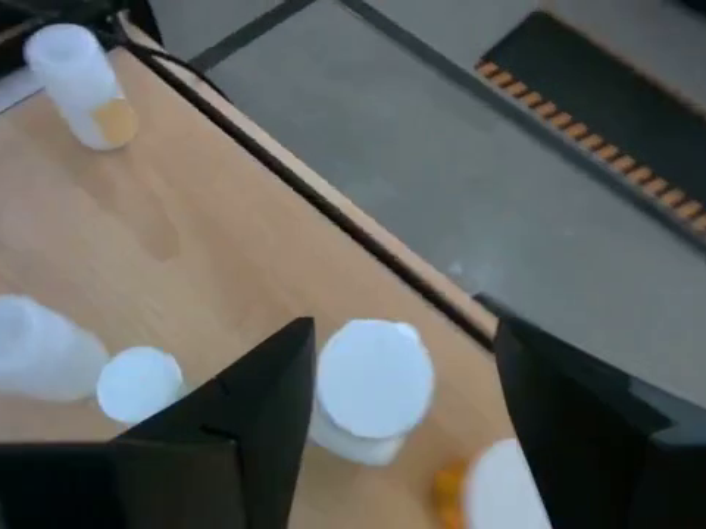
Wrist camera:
(1) So how far away from us is the orange bottle at column 452, row 482 in this picture in meters?
Solution: Around 0.21 m
(2) Compared with the spot at column 611, row 224, is the spot at column 297, row 448 farther from the camera? Return a boolean.
Solution: False
(3) Looking at this photo, what's the depth of the spot at column 640, row 65 in meters?
Solution: Around 1.78 m
